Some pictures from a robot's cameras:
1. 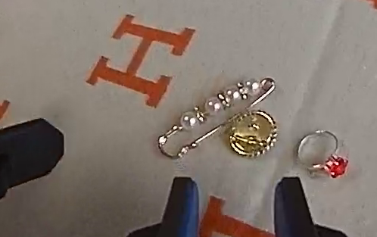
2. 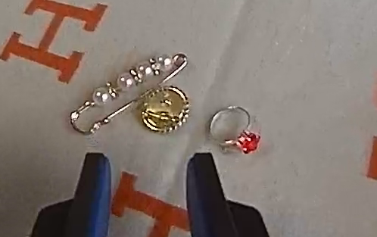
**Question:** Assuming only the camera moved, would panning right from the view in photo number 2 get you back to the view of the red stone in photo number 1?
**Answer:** no

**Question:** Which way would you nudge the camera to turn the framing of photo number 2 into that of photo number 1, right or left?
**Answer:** left

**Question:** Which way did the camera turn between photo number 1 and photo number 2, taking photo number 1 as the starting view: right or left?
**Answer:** right

